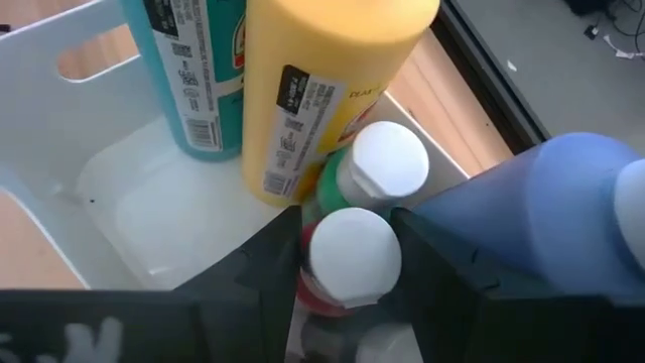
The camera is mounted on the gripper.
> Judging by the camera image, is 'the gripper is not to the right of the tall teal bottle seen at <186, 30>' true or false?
false
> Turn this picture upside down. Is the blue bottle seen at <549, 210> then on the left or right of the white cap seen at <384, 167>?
left
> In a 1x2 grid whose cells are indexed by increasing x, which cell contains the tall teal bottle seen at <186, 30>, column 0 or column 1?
column 0
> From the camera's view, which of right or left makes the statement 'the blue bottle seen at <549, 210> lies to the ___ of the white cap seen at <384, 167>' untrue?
left
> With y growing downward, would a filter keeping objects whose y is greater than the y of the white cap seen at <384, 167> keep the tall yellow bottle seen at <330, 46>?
no
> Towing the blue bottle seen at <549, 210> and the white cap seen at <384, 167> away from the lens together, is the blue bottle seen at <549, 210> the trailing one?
yes
